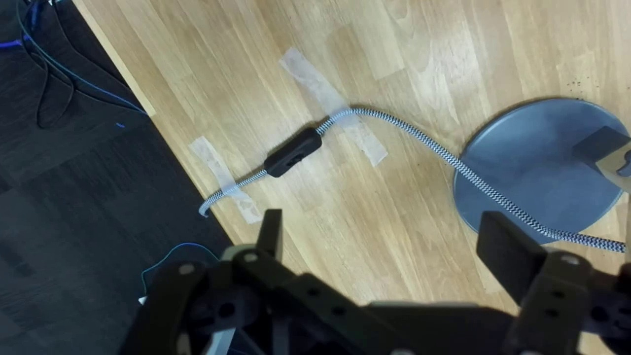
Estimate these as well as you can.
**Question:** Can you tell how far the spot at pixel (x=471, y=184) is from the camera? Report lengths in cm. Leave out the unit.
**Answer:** 33.5

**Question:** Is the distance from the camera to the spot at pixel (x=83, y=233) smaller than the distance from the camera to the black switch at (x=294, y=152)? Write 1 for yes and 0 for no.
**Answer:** 0

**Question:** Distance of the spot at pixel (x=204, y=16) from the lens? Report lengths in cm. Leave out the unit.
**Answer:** 29.7

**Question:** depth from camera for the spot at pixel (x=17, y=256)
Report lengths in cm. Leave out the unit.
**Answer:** 144.8

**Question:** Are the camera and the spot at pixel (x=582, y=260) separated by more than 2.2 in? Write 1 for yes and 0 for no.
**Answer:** 1

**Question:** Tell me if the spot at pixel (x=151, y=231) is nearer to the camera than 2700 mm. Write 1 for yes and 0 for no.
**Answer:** 1

